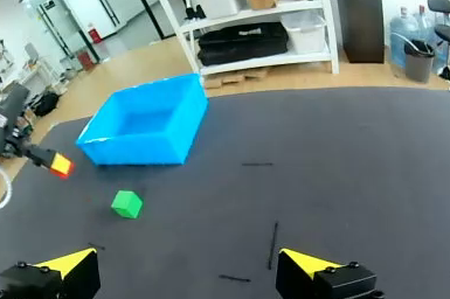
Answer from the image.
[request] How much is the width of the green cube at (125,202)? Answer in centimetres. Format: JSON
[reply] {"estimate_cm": 4.7}
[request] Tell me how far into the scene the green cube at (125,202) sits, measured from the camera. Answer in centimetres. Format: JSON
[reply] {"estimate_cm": 35.6}
